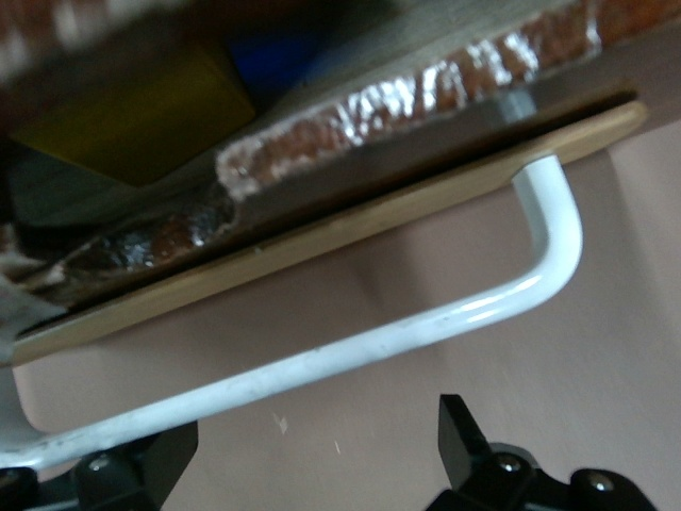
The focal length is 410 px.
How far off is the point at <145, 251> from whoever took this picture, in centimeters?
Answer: approximately 11.7 cm
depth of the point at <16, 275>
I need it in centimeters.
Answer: approximately 11.1 cm
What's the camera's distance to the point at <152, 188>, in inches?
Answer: approximately 7.5 in
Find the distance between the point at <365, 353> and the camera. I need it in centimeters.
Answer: approximately 10.5 cm
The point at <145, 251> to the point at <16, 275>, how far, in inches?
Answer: approximately 1.3 in
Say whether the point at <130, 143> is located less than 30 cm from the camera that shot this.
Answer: yes
